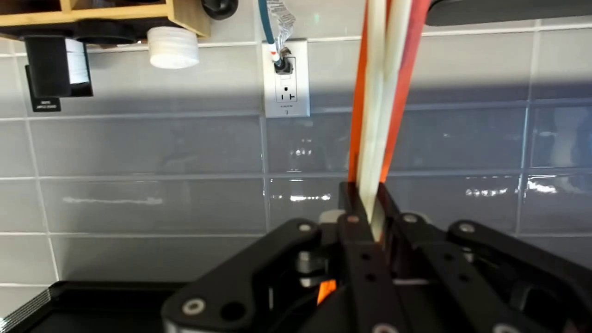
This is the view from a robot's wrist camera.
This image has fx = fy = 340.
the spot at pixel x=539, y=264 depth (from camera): 10.0 cm.
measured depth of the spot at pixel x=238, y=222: 58.7 cm.
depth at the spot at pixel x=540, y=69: 49.9 cm.
